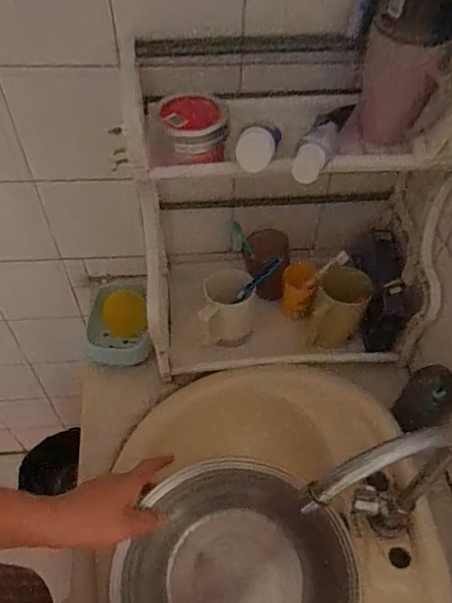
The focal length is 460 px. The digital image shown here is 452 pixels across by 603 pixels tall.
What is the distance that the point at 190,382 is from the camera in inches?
28.12

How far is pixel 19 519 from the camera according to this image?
1.159ft

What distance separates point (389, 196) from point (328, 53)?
0.24 metres

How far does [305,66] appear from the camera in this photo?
63.5cm

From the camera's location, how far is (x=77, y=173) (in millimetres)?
722

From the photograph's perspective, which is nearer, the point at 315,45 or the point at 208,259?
the point at 315,45

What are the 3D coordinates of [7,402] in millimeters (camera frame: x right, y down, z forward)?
(-538, 255, 1115)

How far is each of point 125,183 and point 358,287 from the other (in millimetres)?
375

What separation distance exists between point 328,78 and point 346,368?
1.240 ft

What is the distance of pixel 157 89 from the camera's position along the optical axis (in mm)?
647

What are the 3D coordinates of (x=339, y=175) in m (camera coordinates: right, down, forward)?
(0.170, -0.175, 0.756)

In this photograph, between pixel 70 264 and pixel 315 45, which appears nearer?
pixel 315 45

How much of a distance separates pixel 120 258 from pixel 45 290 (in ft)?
0.53

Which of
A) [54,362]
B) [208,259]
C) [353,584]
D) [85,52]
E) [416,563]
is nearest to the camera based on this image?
[353,584]

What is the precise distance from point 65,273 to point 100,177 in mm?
210

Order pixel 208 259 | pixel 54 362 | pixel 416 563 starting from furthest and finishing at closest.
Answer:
pixel 54 362, pixel 208 259, pixel 416 563

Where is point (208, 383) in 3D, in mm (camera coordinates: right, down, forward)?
(-28, 132, 711)

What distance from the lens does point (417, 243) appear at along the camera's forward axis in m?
0.69

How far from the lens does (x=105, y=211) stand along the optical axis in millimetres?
772

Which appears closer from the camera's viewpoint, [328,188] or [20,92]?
[20,92]

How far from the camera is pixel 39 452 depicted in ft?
3.21

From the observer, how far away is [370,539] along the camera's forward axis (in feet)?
1.77

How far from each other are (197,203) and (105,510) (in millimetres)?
515
